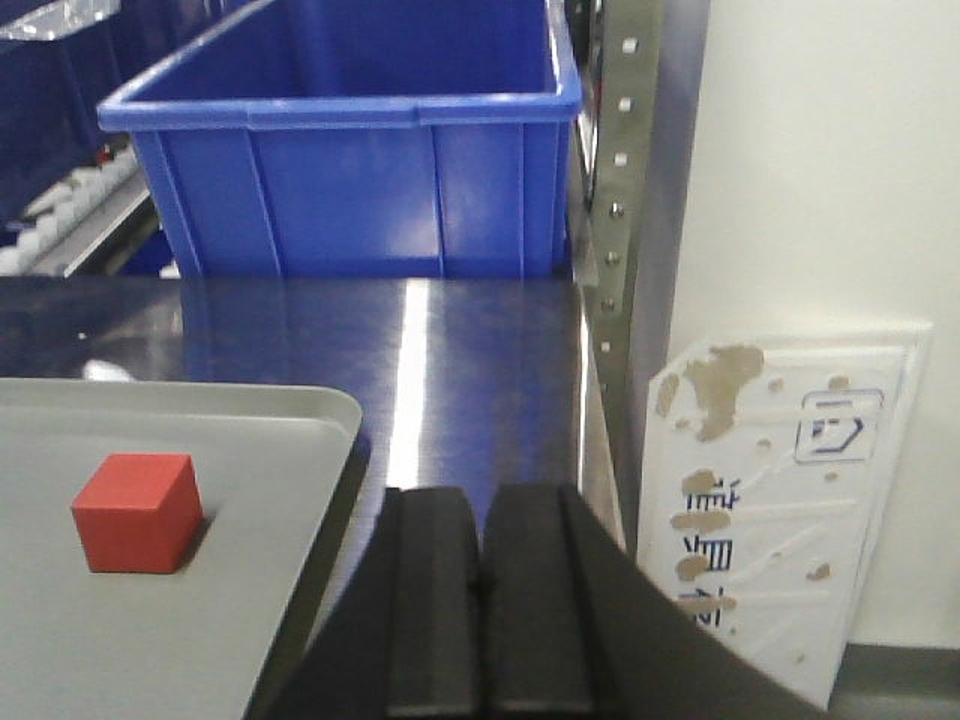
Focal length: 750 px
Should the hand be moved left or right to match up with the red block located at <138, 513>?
left

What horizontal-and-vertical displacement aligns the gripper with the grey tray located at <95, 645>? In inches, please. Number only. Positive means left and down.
[5.8, 5.7]

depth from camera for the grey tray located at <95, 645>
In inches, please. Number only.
11.4

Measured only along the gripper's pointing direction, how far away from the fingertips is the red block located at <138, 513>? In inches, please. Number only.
6.2

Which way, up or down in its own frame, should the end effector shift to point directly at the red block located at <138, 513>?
down

